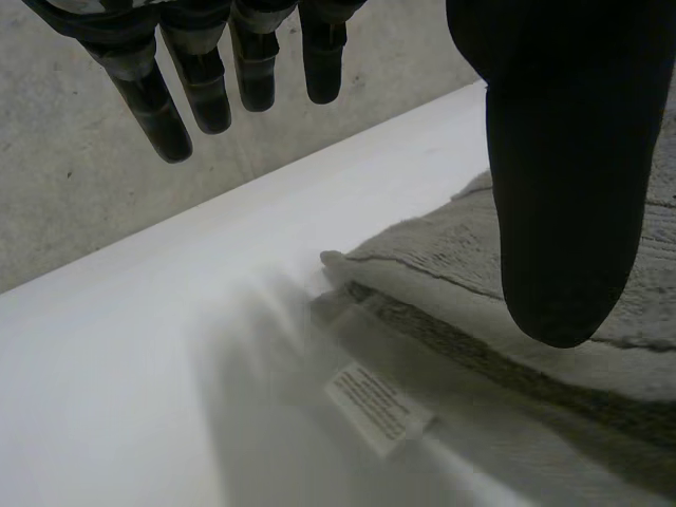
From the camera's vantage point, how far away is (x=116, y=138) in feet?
1.71

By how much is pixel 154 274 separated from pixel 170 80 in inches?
10.30

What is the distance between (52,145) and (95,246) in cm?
13.2

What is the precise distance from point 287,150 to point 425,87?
0.865 feet

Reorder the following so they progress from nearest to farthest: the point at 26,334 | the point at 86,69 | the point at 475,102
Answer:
1. the point at 26,334
2. the point at 86,69
3. the point at 475,102

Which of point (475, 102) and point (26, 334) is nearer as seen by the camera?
point (26, 334)

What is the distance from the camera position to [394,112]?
26.70 inches

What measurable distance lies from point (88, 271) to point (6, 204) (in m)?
0.13

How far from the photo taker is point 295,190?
0.52 metres

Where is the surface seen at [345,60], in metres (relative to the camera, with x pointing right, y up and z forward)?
(0.010, 0.295, 0.620)

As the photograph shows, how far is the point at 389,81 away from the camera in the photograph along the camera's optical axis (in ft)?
2.17

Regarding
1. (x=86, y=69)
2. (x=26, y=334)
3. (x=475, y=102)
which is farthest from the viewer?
(x=475, y=102)

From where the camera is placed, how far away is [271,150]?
0.61 metres

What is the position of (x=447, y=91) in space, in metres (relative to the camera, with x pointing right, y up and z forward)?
(0.186, 0.285, 0.710)

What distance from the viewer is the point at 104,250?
0.54 metres

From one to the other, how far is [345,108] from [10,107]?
426 millimetres

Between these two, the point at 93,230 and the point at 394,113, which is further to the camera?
the point at 394,113

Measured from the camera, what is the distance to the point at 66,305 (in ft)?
1.38

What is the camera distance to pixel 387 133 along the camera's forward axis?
0.61 meters

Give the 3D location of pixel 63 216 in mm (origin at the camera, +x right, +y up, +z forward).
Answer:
(-346, 52, 518)

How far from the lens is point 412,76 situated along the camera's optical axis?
2.219 feet

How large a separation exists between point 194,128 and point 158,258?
196 millimetres
